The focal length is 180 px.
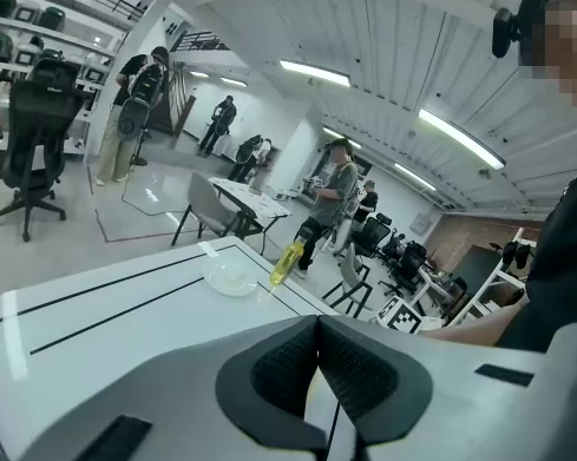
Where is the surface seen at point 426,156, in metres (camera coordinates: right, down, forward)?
(3.090, -1.731, 3.147)

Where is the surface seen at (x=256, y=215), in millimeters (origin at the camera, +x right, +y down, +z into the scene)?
(-269, -129, 1504)

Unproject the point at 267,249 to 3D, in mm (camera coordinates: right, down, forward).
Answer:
(-306, 270, 2556)

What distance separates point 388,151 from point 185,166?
5122 mm

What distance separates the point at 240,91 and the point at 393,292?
6964 mm

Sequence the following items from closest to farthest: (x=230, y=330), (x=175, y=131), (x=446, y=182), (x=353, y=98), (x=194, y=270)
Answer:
(x=230, y=330) → (x=194, y=270) → (x=353, y=98) → (x=446, y=182) → (x=175, y=131)

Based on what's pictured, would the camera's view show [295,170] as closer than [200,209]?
No

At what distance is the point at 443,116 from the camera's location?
1.759 m

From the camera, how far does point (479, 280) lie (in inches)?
65.42

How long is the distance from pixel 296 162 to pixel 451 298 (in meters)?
4.859

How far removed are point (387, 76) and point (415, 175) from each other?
2.794 meters

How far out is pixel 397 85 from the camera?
73.68 inches

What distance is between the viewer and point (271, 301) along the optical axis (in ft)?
1.613

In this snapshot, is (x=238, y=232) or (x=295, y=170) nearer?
(x=238, y=232)

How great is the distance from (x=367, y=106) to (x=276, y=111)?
257.3 cm

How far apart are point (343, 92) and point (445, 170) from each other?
2893 mm

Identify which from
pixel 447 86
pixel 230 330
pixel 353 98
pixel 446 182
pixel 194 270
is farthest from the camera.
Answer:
pixel 446 182

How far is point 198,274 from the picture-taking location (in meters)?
0.443

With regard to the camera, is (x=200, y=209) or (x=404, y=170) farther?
(x=404, y=170)

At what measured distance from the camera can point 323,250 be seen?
3693 millimetres

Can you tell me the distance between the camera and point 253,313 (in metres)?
0.424

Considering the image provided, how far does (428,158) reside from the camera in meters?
3.163

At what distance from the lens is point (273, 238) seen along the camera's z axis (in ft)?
9.631
